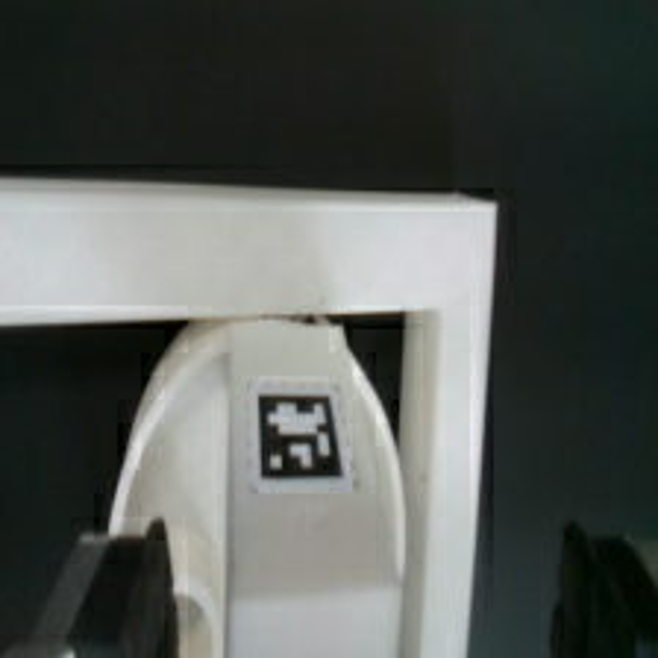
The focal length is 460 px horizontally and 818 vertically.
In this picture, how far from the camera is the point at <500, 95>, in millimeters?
188 millimeters

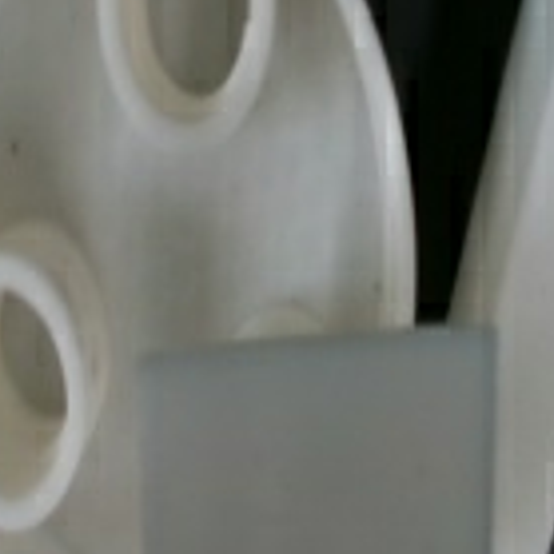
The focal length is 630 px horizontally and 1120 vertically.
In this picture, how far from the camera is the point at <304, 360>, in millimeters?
74 millimeters

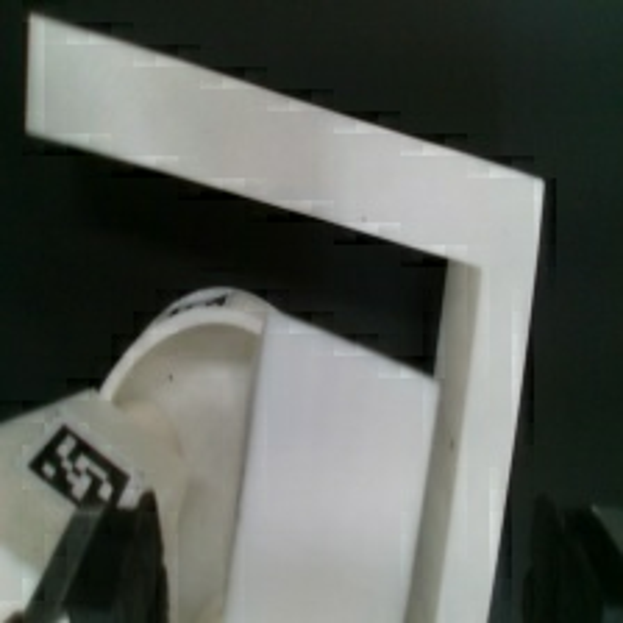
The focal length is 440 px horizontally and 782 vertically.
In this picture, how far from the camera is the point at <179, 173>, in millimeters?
142 millimeters

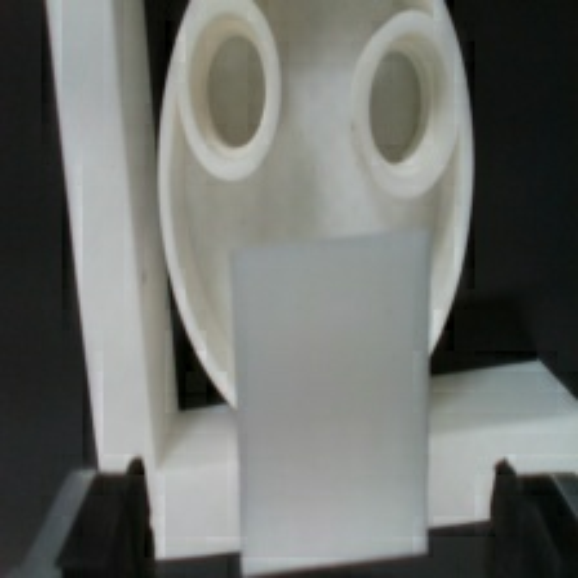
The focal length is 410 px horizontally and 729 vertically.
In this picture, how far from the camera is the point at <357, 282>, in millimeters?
70 millimeters

